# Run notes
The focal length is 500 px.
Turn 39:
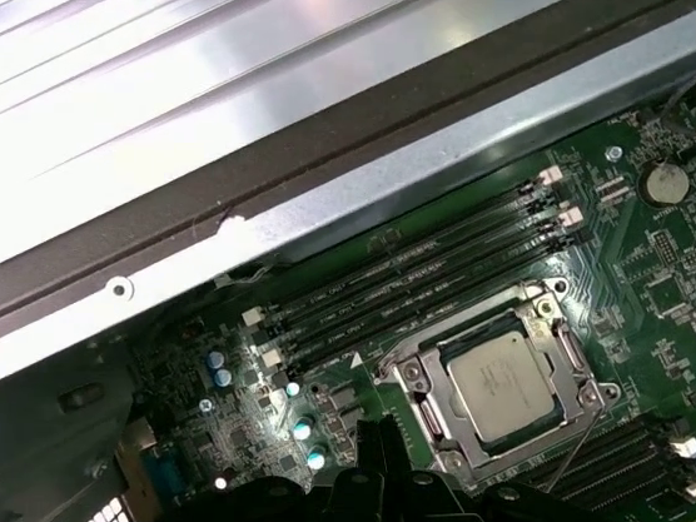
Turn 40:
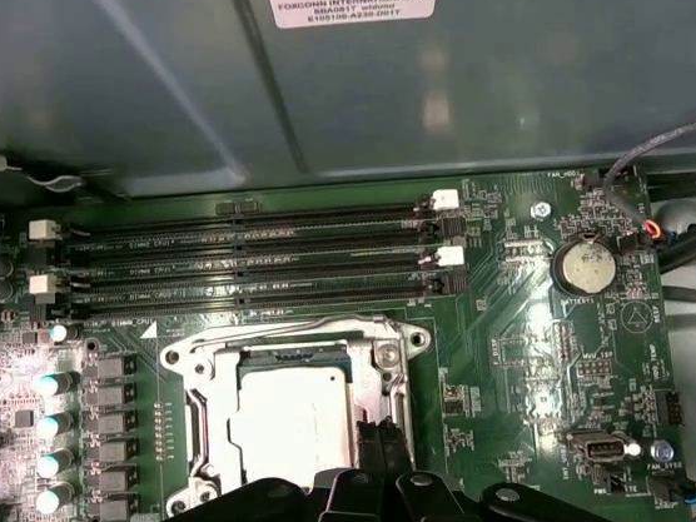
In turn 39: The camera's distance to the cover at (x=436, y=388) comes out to 22.7 cm.
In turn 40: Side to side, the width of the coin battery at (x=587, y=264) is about 2.4 cm.
